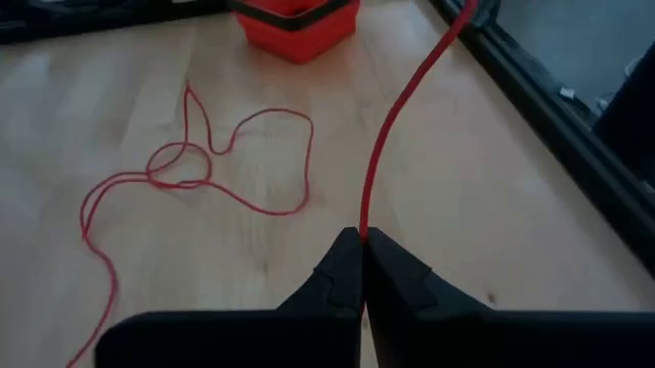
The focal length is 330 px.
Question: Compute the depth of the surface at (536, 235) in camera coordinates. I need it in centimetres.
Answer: The surface at (536, 235) sits about 21 centimetres away.

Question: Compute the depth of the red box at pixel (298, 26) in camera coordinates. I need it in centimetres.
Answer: The red box at pixel (298, 26) sits about 31 centimetres away.

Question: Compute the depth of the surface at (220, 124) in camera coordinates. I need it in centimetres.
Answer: The surface at (220, 124) sits about 30 centimetres away.

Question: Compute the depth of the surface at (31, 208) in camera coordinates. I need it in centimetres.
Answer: The surface at (31, 208) sits about 25 centimetres away.

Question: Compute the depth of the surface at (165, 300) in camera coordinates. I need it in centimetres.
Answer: The surface at (165, 300) sits about 20 centimetres away.

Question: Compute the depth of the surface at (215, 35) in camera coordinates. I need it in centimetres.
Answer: The surface at (215, 35) sits about 41 centimetres away.

